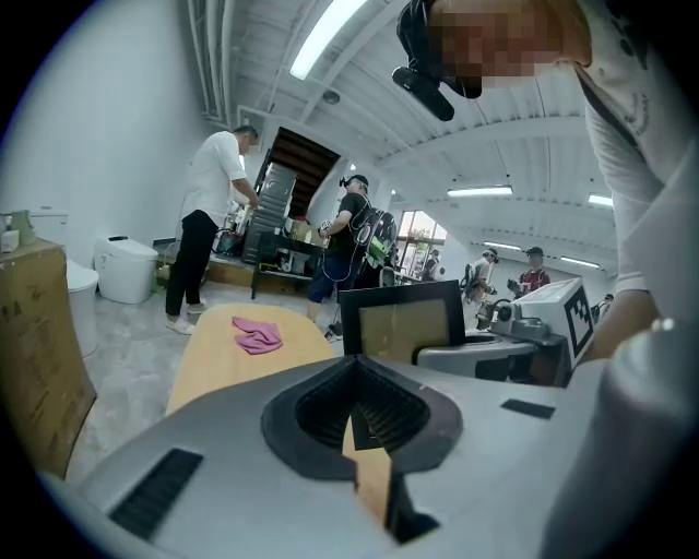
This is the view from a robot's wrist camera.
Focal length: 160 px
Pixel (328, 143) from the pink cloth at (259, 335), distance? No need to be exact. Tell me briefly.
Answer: roughly 3.0 m
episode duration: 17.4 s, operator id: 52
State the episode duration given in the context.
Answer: 17.4 s
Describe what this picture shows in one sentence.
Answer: A fisheye view of a bright workshop-like room where several people, some wearing head-mounted gear and backpacks, stand around tables and equipment, with white toilets along the left side.
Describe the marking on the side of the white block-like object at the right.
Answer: A black-and-white square marker pattern
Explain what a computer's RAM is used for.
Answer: RAM temporarily holds the data and programs a computer is currently using so the processor can reach them quickly.
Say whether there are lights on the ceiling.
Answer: Yes, there are.
